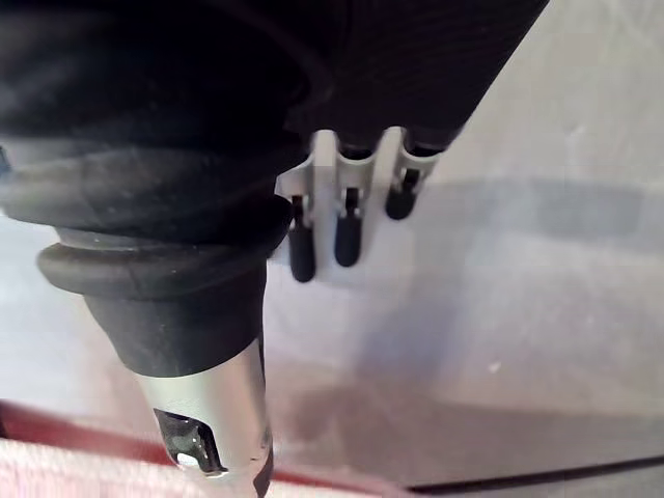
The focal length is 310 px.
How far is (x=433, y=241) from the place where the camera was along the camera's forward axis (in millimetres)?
147

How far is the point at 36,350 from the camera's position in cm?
14.9

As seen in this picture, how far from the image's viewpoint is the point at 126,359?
0.064 metres

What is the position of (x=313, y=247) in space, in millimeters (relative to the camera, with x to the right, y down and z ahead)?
(-5, -6, 142)

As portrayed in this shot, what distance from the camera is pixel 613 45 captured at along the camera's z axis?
0.121 meters

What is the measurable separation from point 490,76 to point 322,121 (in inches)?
1.41

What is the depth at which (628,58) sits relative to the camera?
124 millimetres

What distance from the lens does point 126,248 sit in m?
0.052

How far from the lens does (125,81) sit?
1.50 inches

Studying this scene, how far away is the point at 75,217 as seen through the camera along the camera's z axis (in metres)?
0.048

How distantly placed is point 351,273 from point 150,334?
10.2 cm

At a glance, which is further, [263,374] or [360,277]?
[360,277]

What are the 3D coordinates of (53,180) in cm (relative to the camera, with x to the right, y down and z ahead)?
(-3.9, -1.2, 4.6)

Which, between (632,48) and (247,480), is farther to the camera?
(632,48)

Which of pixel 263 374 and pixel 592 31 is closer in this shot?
pixel 263 374

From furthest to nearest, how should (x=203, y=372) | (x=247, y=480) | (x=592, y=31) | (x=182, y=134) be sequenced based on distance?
1. (x=592, y=31)
2. (x=247, y=480)
3. (x=203, y=372)
4. (x=182, y=134)

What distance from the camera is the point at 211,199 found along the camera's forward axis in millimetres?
49

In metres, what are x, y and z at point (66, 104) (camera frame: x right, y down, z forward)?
(-0.032, -0.020, 0.039)

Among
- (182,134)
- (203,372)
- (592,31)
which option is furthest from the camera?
(592,31)

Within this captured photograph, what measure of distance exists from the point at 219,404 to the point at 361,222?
9.3 cm

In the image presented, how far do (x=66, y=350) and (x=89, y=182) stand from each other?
148 mm

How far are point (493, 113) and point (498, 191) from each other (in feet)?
0.108
